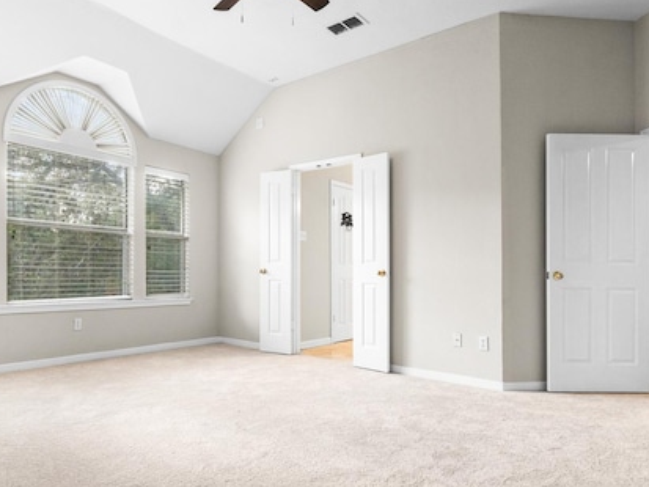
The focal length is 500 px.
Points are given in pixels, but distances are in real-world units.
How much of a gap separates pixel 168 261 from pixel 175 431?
12.1 ft

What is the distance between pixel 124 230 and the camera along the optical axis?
232 inches

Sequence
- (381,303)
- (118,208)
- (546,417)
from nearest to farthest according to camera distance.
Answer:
(546,417) → (381,303) → (118,208)

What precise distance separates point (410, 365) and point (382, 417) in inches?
57.4

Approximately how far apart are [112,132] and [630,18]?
17.1 feet

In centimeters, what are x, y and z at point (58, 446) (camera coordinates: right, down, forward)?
(-149, 114, 269)

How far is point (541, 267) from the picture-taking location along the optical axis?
4.33 m

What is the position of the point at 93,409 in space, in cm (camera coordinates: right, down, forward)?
(-166, 119, 346)

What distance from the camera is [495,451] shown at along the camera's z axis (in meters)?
2.74

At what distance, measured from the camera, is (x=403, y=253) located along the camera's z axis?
4.92m

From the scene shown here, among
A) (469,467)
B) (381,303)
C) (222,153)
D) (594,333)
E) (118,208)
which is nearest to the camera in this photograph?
(469,467)

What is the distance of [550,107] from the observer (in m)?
4.40

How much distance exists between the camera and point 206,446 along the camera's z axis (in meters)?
2.73

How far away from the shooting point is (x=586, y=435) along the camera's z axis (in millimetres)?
3031

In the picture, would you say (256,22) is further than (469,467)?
Yes

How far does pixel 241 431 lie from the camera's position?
119 inches

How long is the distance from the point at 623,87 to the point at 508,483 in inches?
142

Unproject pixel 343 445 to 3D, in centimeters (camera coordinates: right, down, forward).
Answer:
(10, 116, 281)

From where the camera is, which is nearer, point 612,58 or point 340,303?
point 612,58

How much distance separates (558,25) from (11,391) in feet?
17.8

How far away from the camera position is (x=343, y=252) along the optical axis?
738cm

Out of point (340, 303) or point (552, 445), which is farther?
point (340, 303)

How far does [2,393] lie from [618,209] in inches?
205
